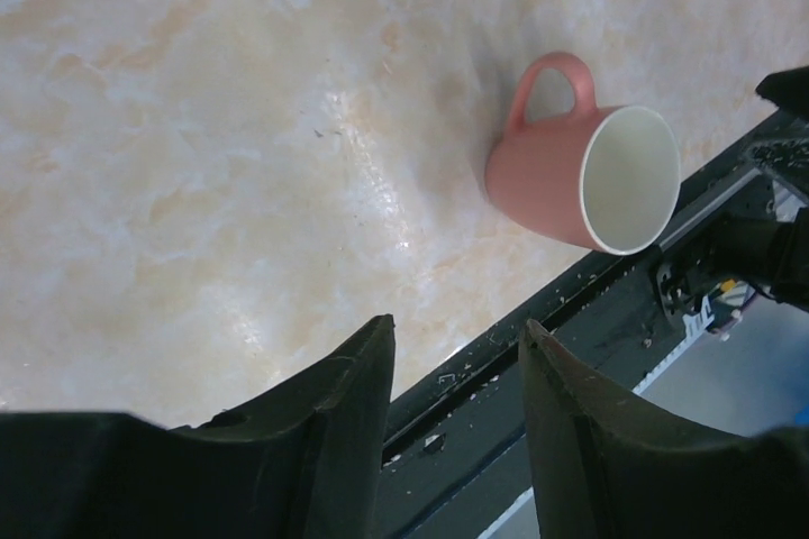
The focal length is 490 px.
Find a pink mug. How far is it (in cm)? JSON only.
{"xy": [555, 193], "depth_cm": 26.6}
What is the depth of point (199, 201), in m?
0.249
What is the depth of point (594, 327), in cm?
42.5
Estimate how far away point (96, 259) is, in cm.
23.2
